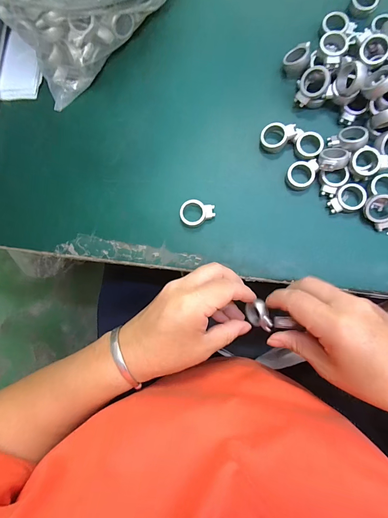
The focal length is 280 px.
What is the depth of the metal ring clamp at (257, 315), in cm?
28.2
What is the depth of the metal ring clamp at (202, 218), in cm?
28.4
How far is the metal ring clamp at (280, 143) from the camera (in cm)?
28.3
